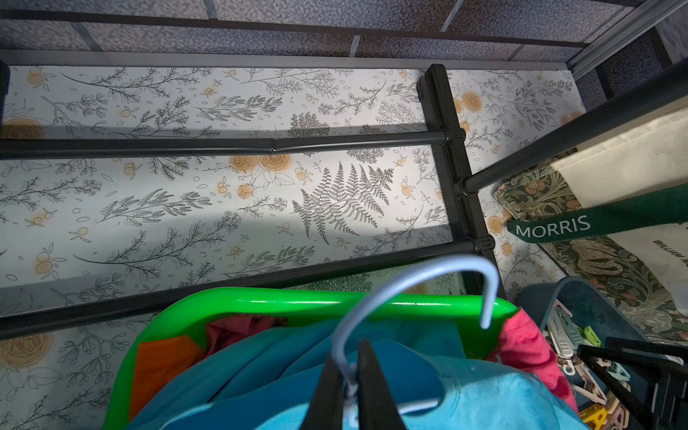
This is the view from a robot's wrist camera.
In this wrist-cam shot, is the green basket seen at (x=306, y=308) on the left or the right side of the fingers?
Left
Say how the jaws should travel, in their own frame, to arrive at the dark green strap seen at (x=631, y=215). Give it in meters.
0.330 m right, 0.041 m down and 0.187 m forward
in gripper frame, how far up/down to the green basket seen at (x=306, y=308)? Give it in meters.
0.072 m down
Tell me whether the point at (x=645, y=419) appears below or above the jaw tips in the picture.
Below
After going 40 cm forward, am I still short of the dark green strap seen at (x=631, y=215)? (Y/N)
N
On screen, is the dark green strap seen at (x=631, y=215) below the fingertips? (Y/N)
N
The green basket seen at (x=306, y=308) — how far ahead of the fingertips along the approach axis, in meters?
0.087 m
